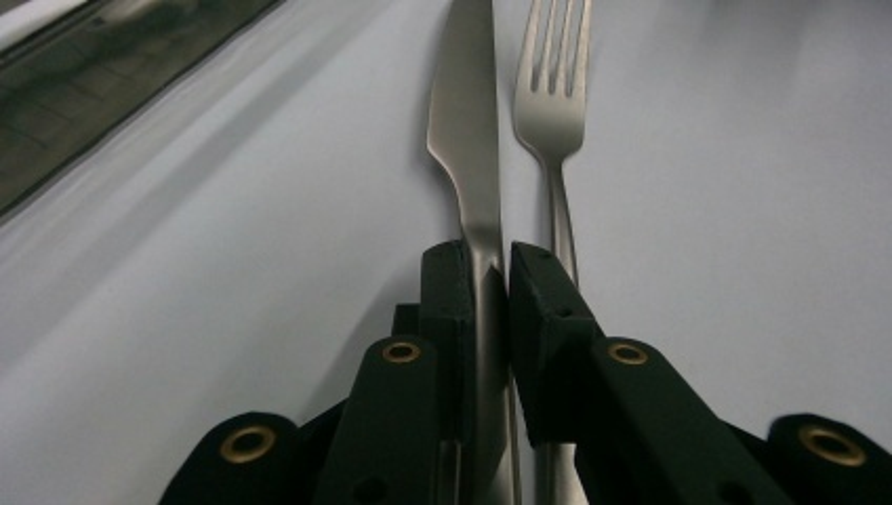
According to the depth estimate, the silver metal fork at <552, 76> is 0.153 m from the camera.
